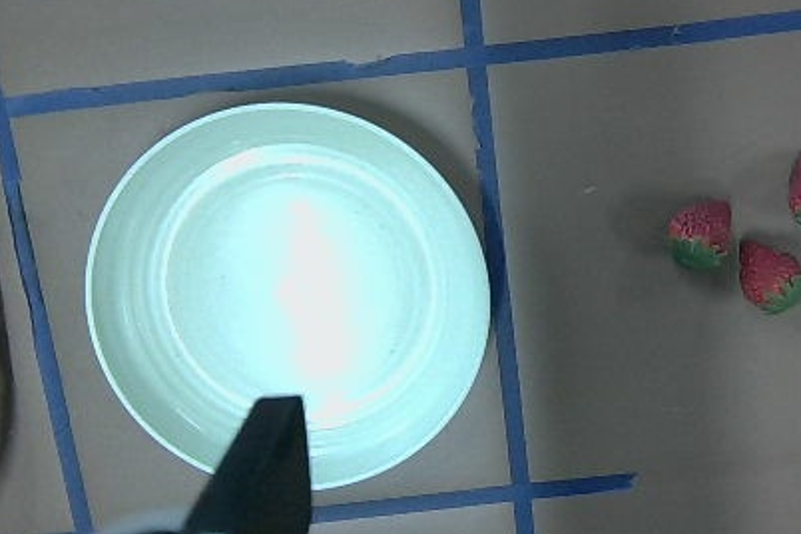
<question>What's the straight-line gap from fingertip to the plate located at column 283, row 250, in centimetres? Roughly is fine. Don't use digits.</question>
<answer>thirty-three centimetres</answer>
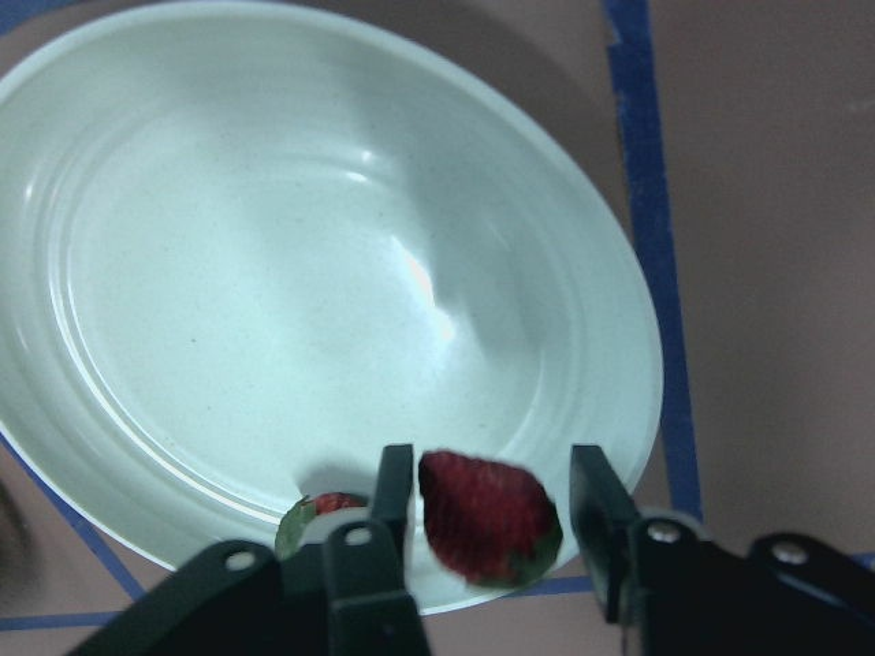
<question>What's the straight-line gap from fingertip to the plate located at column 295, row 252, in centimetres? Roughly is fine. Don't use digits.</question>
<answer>eight centimetres</answer>
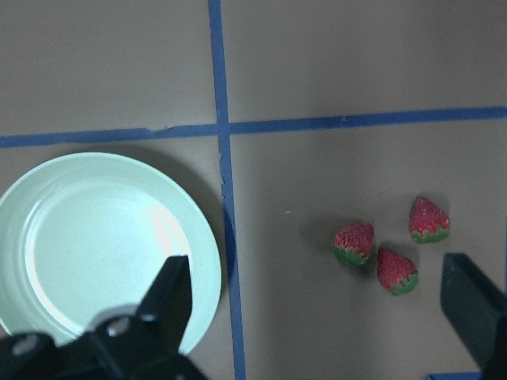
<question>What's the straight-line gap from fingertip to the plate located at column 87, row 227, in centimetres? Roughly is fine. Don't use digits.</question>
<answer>twenty-six centimetres</answer>
